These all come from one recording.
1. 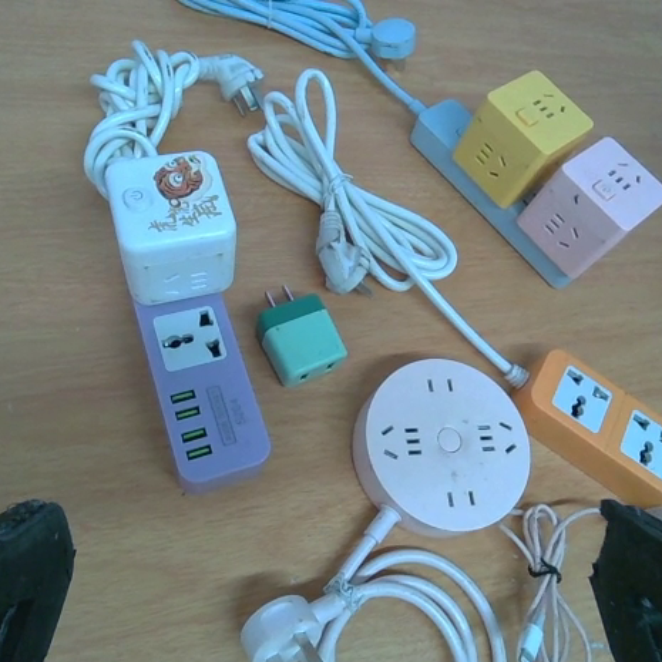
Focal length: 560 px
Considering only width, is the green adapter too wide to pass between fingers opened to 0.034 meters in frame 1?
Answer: yes
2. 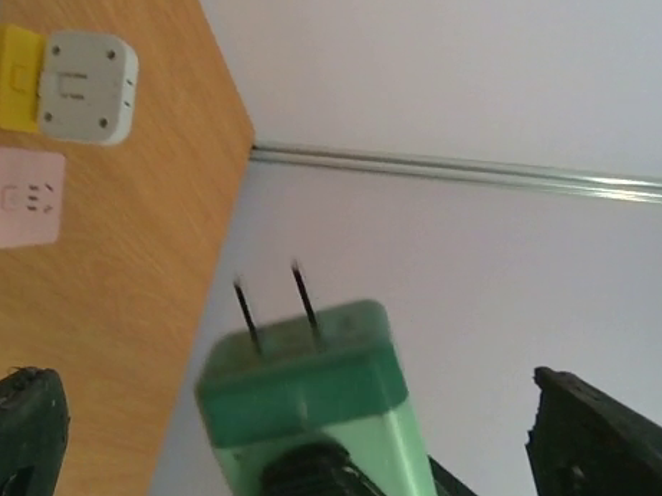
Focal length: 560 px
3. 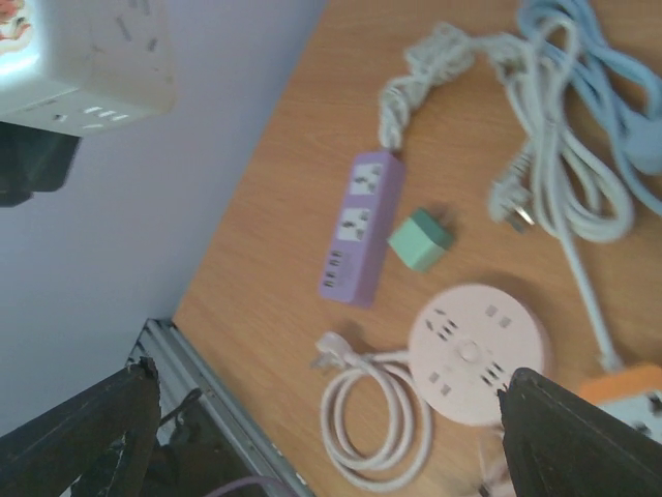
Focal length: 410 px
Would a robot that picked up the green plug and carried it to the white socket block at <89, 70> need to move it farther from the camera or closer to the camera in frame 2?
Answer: farther
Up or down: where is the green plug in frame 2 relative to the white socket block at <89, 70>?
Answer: down
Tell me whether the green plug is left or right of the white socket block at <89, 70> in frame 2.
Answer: right
